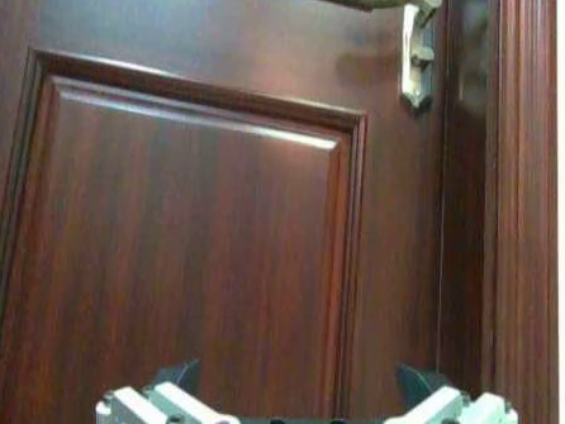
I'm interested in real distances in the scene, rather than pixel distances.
**Compute the norm of the vector from the spot at x=319, y=17 to the spot at x=28, y=77.**
Roughly 38.5 centimetres

**Length of the straight line joining the spot at x=72, y=268 and the spot at x=186, y=29?**
Roughly 27.2 centimetres

**How far away from the viewer does the spot at x=72, y=268 sit?**
Roughly 48.7 centimetres

